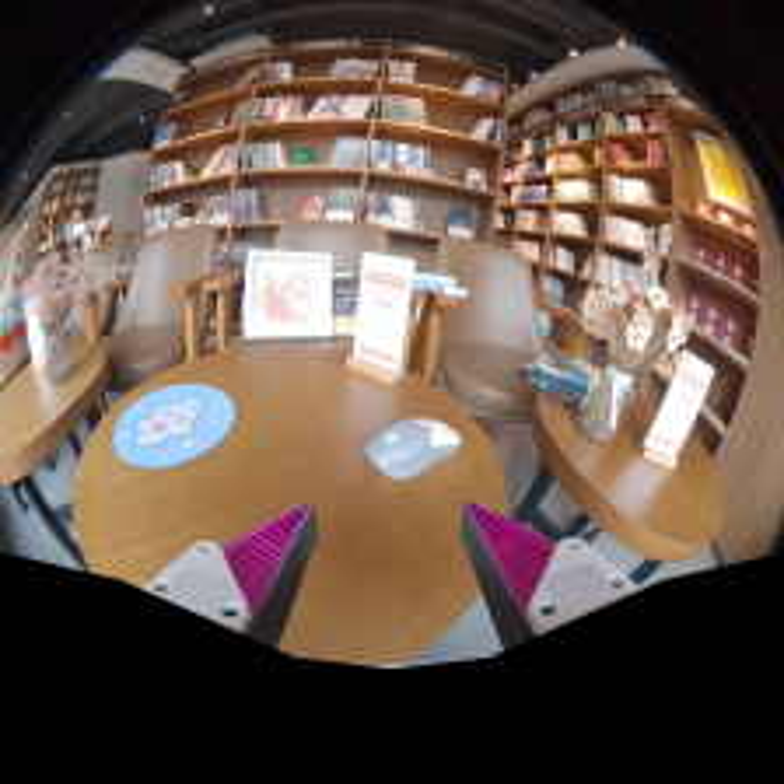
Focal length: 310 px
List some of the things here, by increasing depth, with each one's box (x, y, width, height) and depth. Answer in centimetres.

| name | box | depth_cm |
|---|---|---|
| round blue mouse pad | [112, 385, 122, 84] | 34.2 |
| computer mouse | [364, 420, 98, 60] | 34.5 |
| glass vase | [578, 354, 62, 90] | 43.8 |
| white sign stand | [346, 252, 70, 133] | 48.7 |
| brown leather chair | [102, 224, 115, 164] | 82.2 |
| white framed picture | [245, 248, 87, 92] | 90.5 |
| brown leather chair | [206, 220, 182, 134] | 103.6 |
| brown leather chair | [434, 238, 105, 182] | 114.8 |
| book | [290, 147, 25, 21] | 156.2 |
| book | [466, 164, 20, 25] | 162.2 |
| book | [326, 189, 34, 31] | 164.2 |
| book | [301, 192, 25, 28] | 181.1 |
| book | [448, 206, 28, 32] | 185.6 |

